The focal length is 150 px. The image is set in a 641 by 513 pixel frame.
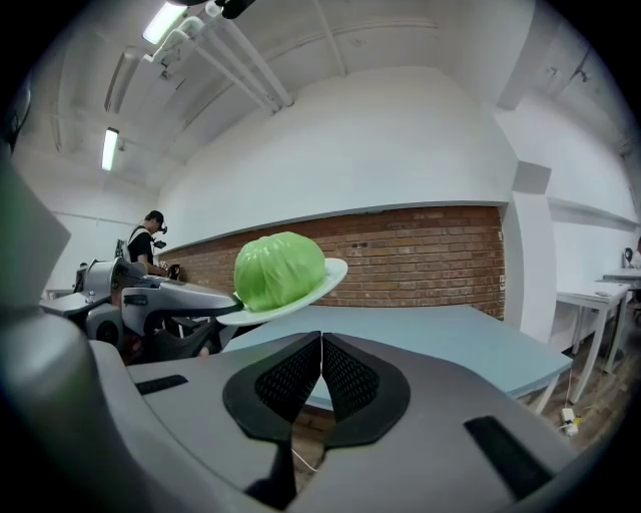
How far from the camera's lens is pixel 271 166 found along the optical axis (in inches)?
46.03

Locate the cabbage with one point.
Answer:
(278, 270)

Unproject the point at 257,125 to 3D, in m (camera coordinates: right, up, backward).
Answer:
(-0.712, 1.464, -1.297)

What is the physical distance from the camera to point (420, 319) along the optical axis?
2.220 feet

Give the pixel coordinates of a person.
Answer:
[143,241]

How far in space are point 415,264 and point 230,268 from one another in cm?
167.7

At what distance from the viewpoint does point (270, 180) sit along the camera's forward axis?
1160 mm

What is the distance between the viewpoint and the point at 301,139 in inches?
42.52

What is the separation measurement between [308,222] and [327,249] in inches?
10.43

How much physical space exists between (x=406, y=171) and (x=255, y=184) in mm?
1201

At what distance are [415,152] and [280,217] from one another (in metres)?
1.05

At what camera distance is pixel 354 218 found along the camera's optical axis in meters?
1.05

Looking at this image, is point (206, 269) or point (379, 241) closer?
point (379, 241)

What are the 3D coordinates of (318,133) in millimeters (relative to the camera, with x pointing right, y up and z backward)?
(-22, 1000, -1028)

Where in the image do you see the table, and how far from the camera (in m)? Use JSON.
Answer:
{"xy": [451, 336], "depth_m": 0.443}

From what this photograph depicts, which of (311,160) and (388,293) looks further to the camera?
(311,160)

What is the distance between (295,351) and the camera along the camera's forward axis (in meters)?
0.08

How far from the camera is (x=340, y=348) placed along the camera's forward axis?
3.25 inches

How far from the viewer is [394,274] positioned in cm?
93.7

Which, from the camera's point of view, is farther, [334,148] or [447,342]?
[334,148]
